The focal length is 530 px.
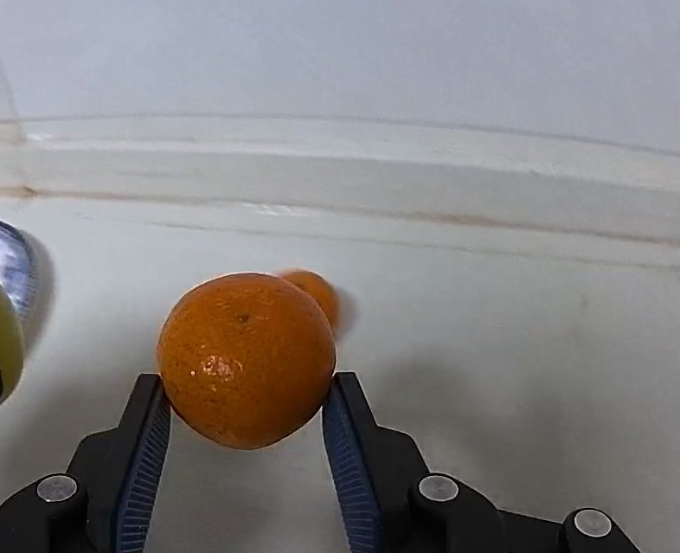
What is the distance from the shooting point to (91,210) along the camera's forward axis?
1.209 feet

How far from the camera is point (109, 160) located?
359 mm

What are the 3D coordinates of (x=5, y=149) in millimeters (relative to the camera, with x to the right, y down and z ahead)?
(-269, -103, 363)

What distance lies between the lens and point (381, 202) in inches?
13.92

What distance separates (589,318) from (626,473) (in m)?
0.101

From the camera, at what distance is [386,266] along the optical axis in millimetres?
324

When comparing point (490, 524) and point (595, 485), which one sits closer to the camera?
point (490, 524)

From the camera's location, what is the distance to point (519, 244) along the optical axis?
339mm

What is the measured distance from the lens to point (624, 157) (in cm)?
31.8

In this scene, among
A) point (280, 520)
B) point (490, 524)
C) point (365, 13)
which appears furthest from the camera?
point (365, 13)

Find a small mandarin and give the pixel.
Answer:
(319, 294)

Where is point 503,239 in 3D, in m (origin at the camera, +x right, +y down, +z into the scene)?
(0.110, -0.023, 0.343)

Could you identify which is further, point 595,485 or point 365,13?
point 365,13

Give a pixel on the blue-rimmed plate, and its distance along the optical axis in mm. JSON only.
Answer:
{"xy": [17, 263], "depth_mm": 300}

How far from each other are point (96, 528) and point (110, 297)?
10.01 inches

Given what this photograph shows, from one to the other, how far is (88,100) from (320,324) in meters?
0.316

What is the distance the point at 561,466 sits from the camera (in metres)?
0.221

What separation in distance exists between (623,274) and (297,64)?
0.250m

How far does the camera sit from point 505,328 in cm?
28.6
